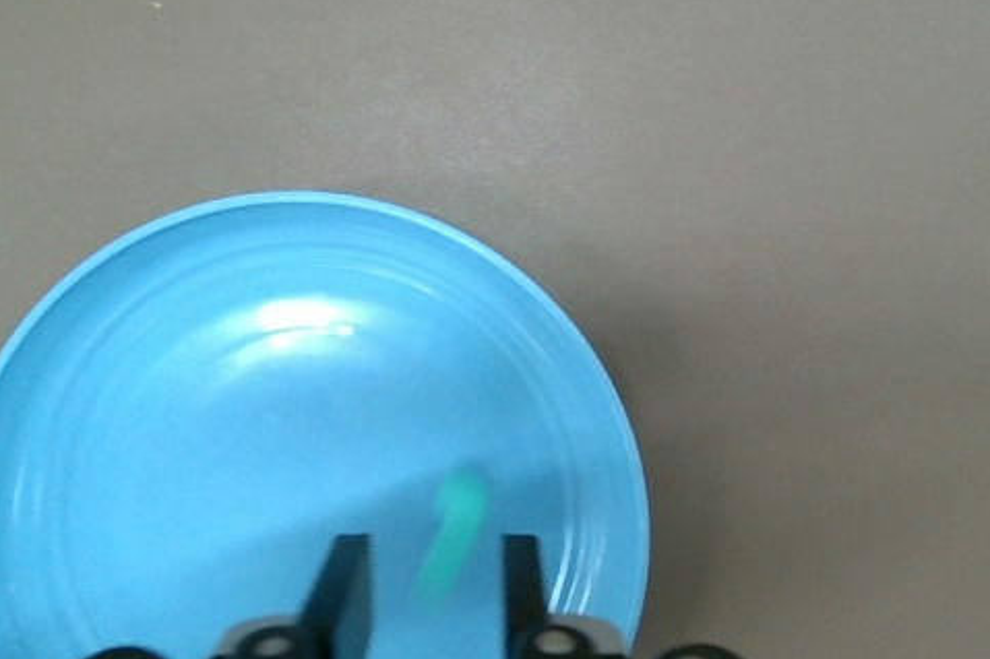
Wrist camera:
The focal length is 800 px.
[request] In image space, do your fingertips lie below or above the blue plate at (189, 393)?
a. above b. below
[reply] b.
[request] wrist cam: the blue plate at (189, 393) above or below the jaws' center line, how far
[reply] 2.0 centimeters up
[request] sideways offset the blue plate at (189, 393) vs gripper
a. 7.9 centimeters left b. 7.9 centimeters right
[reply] a.
